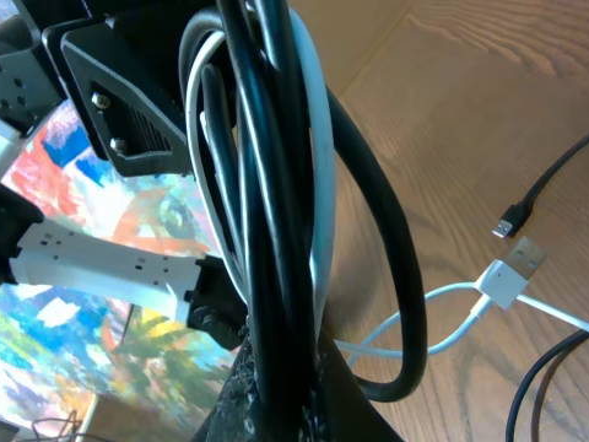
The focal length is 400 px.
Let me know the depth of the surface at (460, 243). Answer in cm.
40 cm
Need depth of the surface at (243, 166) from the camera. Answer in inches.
3 in
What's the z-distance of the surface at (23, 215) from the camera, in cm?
43 cm
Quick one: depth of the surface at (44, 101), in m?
0.26 m
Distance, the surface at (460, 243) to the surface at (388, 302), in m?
0.10 m
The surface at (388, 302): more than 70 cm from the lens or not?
no
